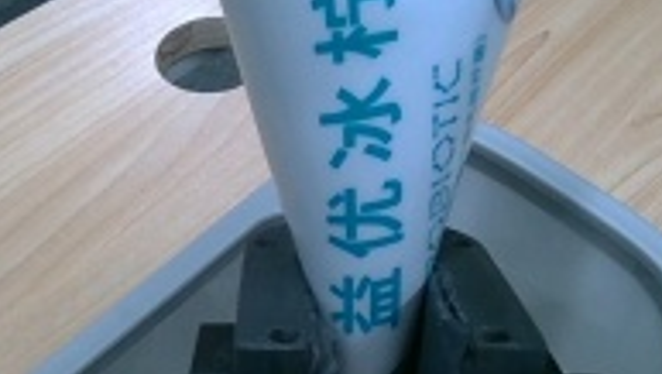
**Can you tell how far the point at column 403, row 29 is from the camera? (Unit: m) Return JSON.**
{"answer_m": 0.070}

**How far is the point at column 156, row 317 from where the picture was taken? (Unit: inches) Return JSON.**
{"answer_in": 4.8}

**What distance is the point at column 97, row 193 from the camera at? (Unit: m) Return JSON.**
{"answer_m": 0.278}

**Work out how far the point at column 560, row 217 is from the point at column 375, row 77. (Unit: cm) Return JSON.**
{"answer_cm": 8.2}

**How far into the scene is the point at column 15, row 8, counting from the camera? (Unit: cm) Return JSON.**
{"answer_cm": 129.0}

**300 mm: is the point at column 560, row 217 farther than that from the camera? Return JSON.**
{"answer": false}

